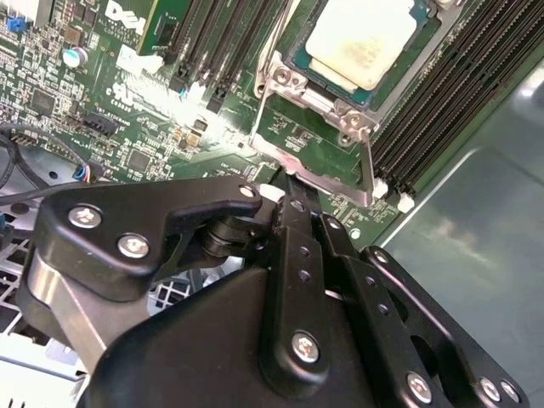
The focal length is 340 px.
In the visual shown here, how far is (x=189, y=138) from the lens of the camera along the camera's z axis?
194mm

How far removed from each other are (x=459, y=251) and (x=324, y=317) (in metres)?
0.13

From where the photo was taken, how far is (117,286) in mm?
65

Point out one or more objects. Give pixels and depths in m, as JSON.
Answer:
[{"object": "cpu cover", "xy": [367, 166], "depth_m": 0.193}, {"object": "thin lever rod", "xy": [274, 41], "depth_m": 0.167}]

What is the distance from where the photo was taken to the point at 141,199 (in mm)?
84

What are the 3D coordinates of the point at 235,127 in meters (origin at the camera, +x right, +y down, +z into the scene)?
(-0.020, -0.043, 0.193)

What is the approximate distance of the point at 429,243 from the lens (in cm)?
19.3

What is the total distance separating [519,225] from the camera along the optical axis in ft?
0.49

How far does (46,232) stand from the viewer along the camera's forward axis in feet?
0.21

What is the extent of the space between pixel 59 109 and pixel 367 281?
0.19m

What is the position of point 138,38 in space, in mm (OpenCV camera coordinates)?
(-67, -83, 168)

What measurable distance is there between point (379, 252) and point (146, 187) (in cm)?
8.3

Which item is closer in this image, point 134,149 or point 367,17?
point 367,17

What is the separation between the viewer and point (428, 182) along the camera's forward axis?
0.685 ft

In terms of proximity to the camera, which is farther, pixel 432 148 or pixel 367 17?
pixel 432 148

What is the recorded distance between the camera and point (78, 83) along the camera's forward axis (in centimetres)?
18.0

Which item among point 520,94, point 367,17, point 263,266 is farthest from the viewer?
point 520,94
